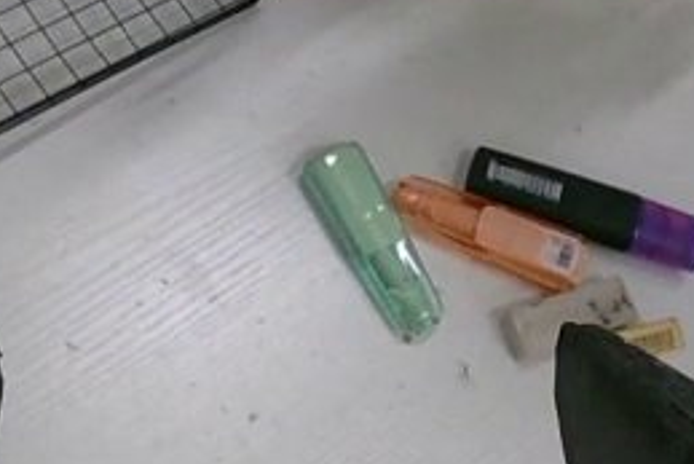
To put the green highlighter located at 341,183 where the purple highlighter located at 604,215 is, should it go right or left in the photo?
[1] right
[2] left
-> [1]
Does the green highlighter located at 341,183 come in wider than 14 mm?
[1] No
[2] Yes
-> [2]
